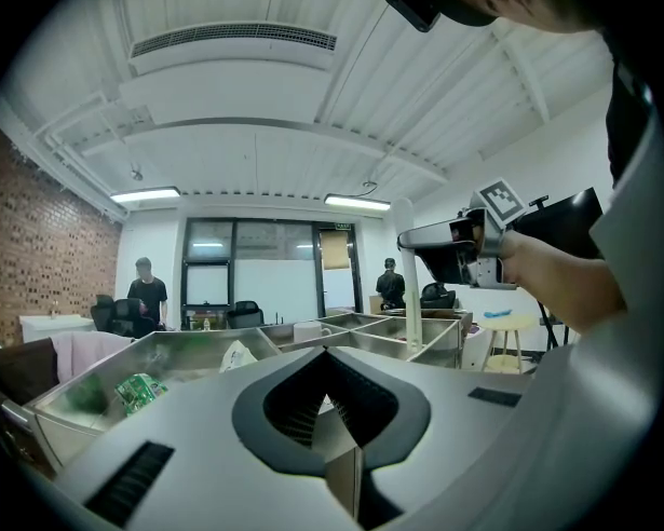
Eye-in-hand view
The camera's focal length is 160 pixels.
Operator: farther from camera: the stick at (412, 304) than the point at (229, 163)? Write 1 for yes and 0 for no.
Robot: 0
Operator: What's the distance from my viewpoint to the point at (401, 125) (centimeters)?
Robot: 156.1 centimeters.
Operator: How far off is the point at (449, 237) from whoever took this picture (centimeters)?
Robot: 19.2 centimeters.
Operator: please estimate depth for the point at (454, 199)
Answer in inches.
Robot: 93.5 inches.
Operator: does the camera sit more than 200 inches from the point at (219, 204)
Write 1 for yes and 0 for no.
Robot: 0
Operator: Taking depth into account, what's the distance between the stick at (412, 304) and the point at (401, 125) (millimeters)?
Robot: 2342 millimeters.
